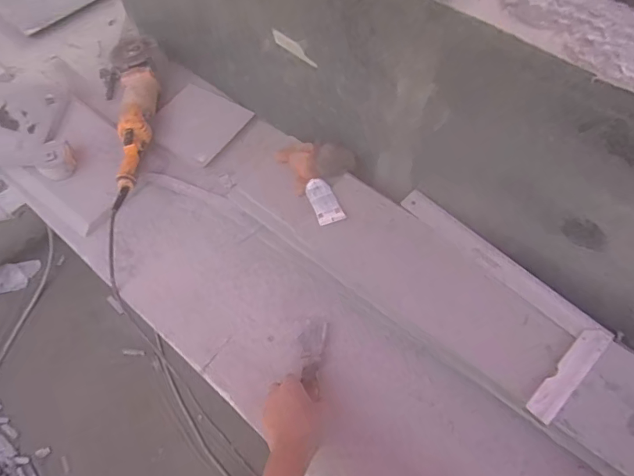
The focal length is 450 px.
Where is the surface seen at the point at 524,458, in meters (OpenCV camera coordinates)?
(0.295, 0.313, 0.644)

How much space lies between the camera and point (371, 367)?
71.8 cm

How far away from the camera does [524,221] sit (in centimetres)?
65.2

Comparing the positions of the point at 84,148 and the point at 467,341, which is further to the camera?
the point at 84,148

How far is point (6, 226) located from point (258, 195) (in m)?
1.263

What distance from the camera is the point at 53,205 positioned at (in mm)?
868

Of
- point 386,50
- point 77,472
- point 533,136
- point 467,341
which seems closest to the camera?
point 533,136

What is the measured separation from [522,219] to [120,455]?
1329 mm

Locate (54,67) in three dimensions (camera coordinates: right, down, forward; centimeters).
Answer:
(-61.4, -39.8, 106.1)

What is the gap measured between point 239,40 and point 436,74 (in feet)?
1.360

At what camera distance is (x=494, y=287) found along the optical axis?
0.690 meters

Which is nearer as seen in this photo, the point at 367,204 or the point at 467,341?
the point at 467,341

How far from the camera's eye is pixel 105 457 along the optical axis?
4.503 ft

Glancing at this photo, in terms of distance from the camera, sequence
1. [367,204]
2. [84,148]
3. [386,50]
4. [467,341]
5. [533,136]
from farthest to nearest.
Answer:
[84,148], [367,204], [467,341], [386,50], [533,136]

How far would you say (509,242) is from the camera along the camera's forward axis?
70.0 cm

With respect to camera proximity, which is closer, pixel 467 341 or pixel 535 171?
pixel 535 171

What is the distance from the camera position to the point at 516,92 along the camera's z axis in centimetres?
50.9

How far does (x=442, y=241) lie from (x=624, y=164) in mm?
282

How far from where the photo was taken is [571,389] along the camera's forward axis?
0.611 meters

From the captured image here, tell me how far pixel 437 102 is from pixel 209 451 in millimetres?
1208

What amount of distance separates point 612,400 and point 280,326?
0.485 meters

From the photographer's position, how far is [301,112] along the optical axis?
0.851 m

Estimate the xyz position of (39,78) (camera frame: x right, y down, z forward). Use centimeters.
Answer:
(-63.7, -36.5, 103.9)
